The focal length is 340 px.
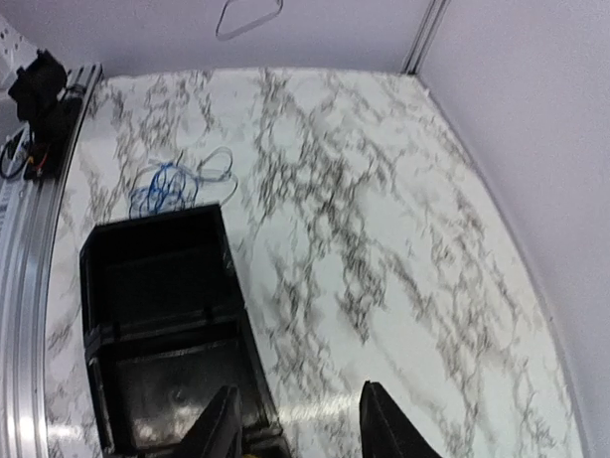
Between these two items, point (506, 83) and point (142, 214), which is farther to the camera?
point (506, 83)

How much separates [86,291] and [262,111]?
15.85 inches

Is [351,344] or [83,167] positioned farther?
[83,167]

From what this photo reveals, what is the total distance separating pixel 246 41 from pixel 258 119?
0.779 feet

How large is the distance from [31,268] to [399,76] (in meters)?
0.80

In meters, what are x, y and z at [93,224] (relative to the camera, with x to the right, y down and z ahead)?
(-0.283, -0.006, 0.400)

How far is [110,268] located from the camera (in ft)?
1.22

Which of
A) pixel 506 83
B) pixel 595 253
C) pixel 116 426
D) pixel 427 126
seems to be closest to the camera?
pixel 116 426

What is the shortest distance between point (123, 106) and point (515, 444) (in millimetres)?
811

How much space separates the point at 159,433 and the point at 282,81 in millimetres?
610

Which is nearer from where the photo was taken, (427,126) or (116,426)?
(116,426)

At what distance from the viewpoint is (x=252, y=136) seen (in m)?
0.53

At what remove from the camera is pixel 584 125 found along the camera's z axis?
0.37m

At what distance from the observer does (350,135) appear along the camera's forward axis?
0.57m

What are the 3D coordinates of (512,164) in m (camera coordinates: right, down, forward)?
(0.372, -0.115, 0.531)

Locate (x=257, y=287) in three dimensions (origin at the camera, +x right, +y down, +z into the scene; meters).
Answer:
(-0.056, 0.070, 0.401)

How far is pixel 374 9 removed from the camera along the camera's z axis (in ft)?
2.06

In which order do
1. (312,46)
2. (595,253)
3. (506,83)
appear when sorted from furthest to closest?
(312,46) → (506,83) → (595,253)

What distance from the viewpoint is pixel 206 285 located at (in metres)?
0.39

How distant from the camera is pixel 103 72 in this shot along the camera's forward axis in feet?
1.99

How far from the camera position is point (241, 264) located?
1.353 ft

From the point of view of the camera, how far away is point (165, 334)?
282mm

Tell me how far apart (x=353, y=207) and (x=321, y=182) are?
0.198 feet
